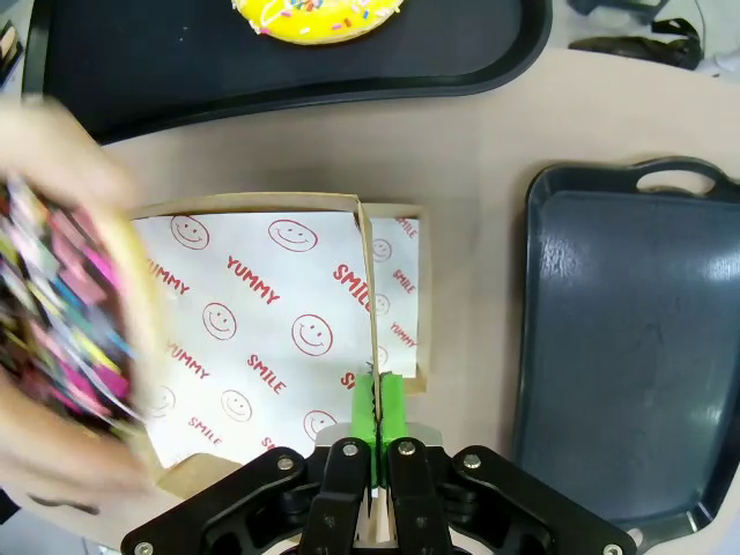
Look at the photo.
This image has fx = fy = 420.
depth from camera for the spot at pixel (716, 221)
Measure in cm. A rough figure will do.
The camera is 28 centimeters from the spot at pixel (716, 221).
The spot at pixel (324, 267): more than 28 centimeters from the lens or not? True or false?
false
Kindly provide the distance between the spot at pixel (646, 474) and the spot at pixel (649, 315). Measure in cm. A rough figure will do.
Roughly 18 centimeters.
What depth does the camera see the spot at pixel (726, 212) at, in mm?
280 millimeters or so.
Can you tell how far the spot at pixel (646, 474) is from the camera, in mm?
I'd say 337 millimeters.
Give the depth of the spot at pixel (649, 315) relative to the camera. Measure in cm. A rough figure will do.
Looks like 31 centimeters.
